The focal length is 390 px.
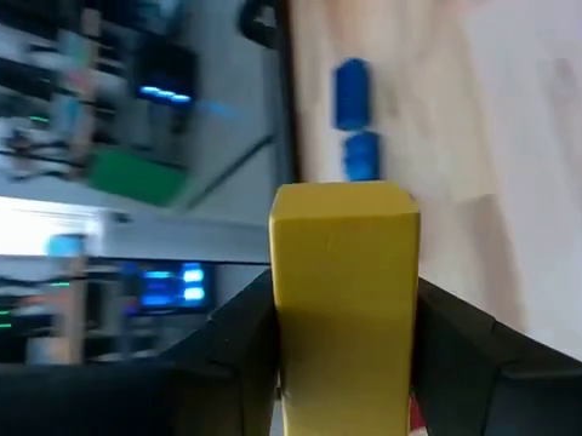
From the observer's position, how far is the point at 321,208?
8.1 centimetres

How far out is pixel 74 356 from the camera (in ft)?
8.389

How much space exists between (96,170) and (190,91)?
1.081m

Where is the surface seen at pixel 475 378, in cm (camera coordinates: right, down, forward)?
(3.0, 2.6, 6.2)

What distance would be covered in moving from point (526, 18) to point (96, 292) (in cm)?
299.0

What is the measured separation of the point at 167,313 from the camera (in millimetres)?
2800

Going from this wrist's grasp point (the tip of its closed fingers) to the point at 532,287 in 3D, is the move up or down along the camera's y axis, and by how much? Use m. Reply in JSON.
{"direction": "down", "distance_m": 0.024}

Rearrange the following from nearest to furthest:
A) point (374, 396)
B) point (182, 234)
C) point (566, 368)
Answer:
point (566, 368)
point (374, 396)
point (182, 234)

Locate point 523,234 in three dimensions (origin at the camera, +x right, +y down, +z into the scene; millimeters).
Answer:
(153, 11, 251)

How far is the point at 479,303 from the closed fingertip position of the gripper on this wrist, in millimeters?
205

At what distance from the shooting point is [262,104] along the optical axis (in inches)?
99.60

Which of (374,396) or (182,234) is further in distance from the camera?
(182,234)

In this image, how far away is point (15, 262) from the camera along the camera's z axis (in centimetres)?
325.3

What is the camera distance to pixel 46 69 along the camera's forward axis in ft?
11.455

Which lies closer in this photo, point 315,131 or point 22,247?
point 315,131

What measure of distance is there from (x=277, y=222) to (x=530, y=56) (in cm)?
26.8

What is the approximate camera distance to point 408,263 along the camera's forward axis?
7.7 cm

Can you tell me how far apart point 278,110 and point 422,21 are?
0.740 ft

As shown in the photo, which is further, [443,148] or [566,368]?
[443,148]

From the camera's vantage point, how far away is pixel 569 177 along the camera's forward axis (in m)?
0.231

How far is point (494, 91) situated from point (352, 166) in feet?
0.444

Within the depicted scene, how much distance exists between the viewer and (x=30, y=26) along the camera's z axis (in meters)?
3.453

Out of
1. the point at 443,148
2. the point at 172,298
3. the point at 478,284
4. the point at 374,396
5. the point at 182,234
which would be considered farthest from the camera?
the point at 172,298

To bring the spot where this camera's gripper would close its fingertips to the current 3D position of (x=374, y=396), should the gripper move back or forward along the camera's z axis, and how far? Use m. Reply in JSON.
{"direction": "back", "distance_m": 0.023}

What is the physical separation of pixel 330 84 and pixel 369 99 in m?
0.080

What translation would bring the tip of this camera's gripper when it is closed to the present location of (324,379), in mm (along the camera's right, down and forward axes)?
(-7, 16, -23)

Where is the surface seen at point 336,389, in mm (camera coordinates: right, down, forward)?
(10, 38, 87)
